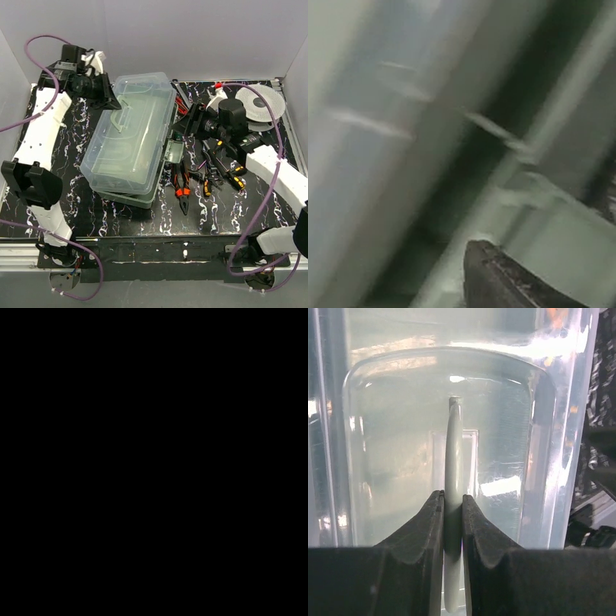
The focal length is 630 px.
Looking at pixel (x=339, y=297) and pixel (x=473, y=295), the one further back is pixel (x=339, y=297).
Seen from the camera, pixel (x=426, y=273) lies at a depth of 28 cm.
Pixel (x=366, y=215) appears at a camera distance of 26 cm.
